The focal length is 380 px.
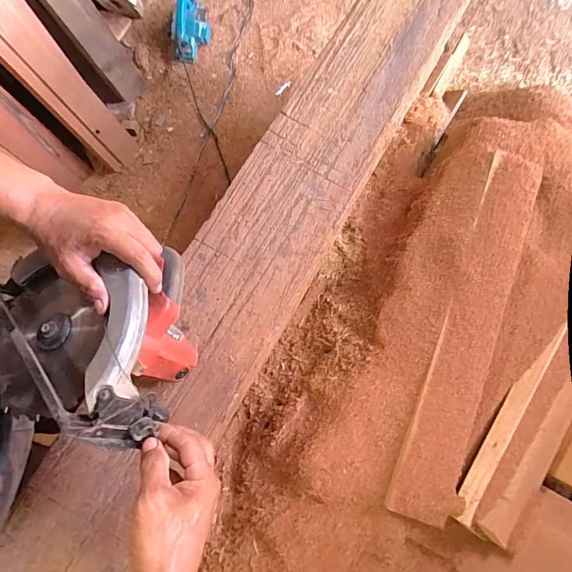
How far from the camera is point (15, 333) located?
0.381m

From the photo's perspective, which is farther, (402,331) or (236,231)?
(402,331)

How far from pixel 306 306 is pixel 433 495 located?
0.410 metres

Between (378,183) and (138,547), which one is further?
(378,183)

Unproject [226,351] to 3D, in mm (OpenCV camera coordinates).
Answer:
(-94, 102, 602)

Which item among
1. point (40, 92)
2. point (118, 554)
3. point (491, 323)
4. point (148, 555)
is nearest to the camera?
point (148, 555)

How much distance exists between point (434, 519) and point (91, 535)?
53.4 cm

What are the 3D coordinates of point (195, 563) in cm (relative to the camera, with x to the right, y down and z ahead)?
(-7.4, 22.8, 31.7)

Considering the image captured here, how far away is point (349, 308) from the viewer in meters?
0.791

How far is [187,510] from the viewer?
32.8cm

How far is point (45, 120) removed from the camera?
1.301m

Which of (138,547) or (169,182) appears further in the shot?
(169,182)

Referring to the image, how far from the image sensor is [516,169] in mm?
754

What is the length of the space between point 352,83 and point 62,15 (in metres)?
1.024

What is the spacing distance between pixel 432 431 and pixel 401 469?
0.083 metres

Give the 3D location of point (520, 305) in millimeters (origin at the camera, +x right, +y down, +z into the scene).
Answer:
(459, 38, 753)

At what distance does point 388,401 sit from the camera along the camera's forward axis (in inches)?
27.36

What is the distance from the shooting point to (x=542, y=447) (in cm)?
66.9

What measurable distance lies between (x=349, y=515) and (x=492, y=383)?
1.177 ft

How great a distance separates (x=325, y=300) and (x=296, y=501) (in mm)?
382

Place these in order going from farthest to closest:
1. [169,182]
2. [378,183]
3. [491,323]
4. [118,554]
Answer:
[169,182] → [378,183] → [491,323] → [118,554]

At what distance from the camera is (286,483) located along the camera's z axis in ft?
2.262

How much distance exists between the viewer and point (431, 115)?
95.8 centimetres
